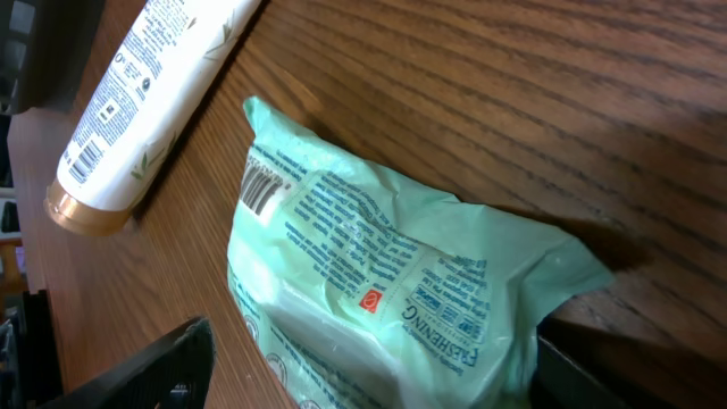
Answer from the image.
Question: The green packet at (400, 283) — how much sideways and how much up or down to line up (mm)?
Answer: right 10 millimetres, up 17 millimetres

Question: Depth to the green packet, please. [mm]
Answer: 88 millimetres

